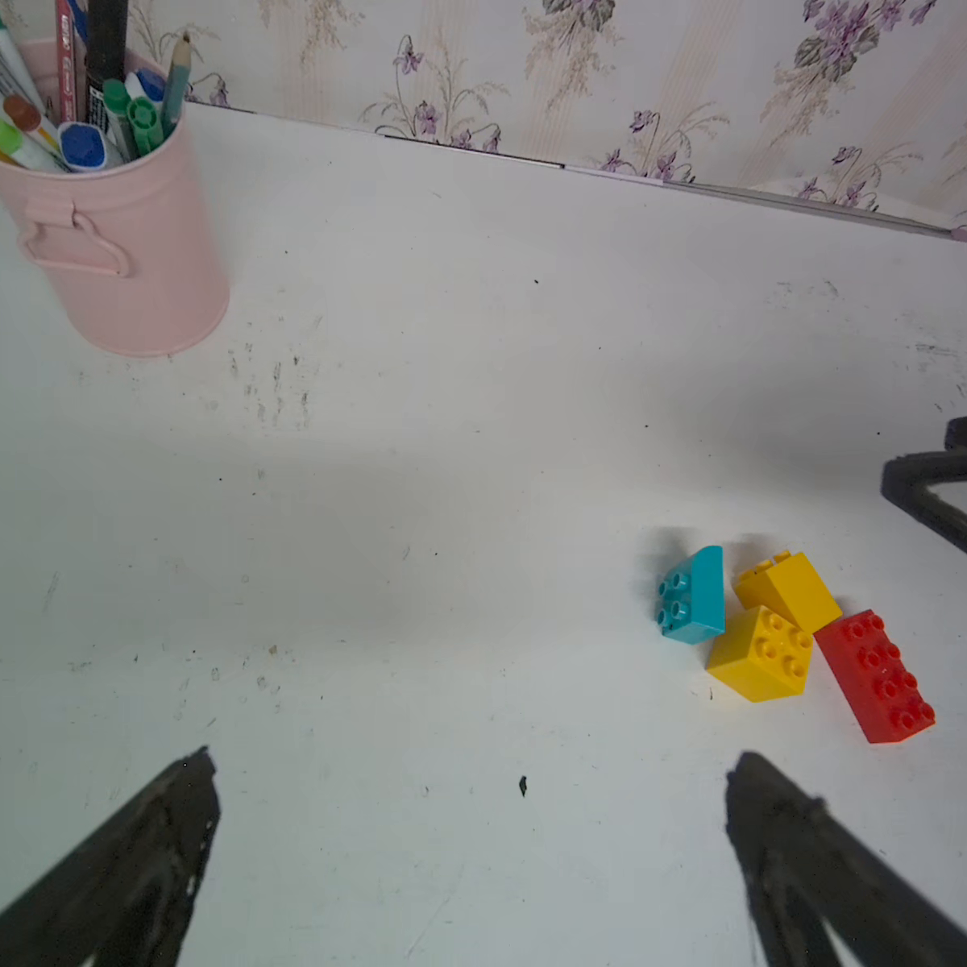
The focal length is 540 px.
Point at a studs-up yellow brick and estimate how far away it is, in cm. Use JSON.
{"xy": [761, 653], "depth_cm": 28.2}
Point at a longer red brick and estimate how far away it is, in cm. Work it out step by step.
Location: (879, 674)
Edge pixels: (844, 695), (903, 663)
Apparent size = sqrt((903 - 844)**2 + (695 - 663)**2) = 67 px
Physical size ~ 3.8 cm
Depth = focal length * physical size / apparent size = 540 * 3.8 / 67 = 30.6 cm
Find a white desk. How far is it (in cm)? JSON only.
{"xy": [376, 502], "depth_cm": 31.9}
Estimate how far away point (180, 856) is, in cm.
8.6
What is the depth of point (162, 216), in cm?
26.8
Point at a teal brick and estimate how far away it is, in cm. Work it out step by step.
Location: (694, 599)
Edge pixels: (659, 595), (724, 595)
Apparent size = 724 - 659 = 65 px
Physical size ~ 3.6 cm
Depth = focal length * physical size / apparent size = 540 * 3.6 / 65 = 29.9 cm
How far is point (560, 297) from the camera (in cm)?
42.3
